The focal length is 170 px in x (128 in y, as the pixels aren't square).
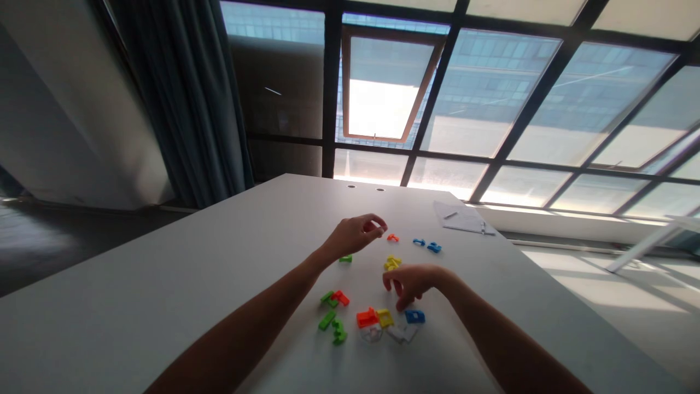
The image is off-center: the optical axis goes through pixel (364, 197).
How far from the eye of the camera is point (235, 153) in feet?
5.15

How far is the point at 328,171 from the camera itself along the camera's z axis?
1.75 meters

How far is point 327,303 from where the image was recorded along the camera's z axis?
358mm

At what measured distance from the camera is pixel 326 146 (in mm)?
1641

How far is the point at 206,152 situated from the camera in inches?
56.57

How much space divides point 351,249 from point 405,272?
15.4 cm

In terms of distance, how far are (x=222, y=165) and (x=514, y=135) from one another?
2650mm

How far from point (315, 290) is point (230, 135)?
5.857ft

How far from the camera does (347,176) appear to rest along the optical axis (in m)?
1.83

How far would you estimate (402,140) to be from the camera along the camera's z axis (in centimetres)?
200.0

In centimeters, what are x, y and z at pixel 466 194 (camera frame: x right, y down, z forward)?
(116.3, -4.0, 194.3)

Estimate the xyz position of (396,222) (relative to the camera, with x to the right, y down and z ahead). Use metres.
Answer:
(0.147, 0.151, 0.767)

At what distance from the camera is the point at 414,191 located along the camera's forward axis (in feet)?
3.58

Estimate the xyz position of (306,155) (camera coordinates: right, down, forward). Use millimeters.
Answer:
(-580, -553, 1712)

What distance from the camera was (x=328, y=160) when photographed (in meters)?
1.70

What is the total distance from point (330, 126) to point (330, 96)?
281mm
